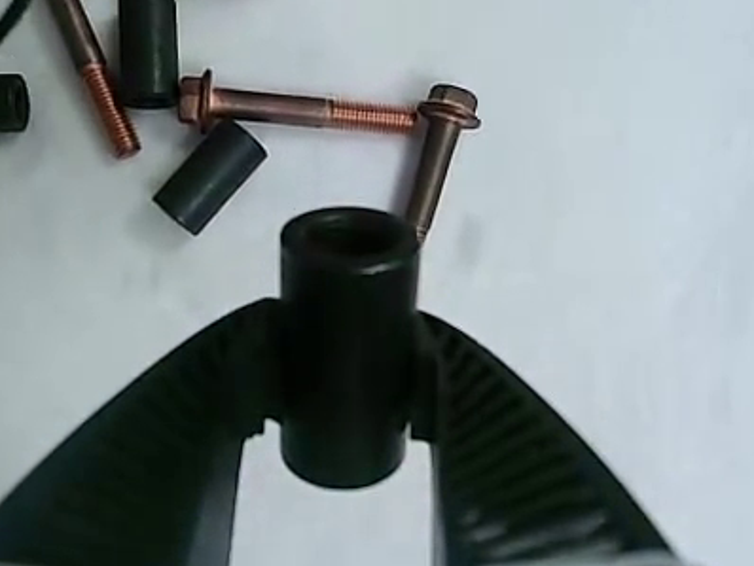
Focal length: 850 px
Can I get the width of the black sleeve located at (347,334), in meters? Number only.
0.020
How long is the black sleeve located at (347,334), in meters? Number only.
0.042
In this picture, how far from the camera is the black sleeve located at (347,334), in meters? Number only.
0.118
